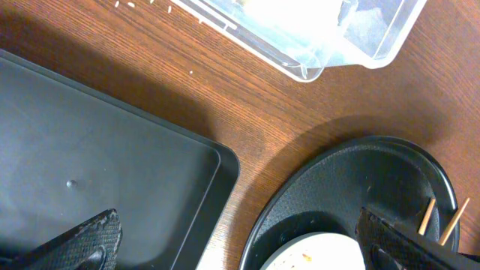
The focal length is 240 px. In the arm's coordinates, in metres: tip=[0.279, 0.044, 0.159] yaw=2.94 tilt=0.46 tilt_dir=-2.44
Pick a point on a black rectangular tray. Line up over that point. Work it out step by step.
Black rectangular tray: at (91, 151)
Spot straight below the gripper: (192, 151)
Error right in the image ≈ -0.095 m
Error up in the image ≈ 0.003 m
Image right, in the arm's axes = (cos(yaw), sin(yaw)) = (cos(2.94), sin(2.94)) = (-0.980, 0.200)
Image up, in the arm's axes = (-sin(yaw), cos(yaw)) = (-0.200, -0.980)
Move = error right × image right + error up × image up = -0.095 × (-0.980, 0.200) + 0.003 × (-0.200, -0.980) = (0.092, -0.022) m
Goal = tip + move = (0.279, 0.044) + (0.092, -0.022) = (0.371, 0.022) m
Length of the move = √(0.092² + (-0.022)²) = 0.095 m
Lined up before moving (within 0.02 m)? 0.095 ≥ 0.02, so no
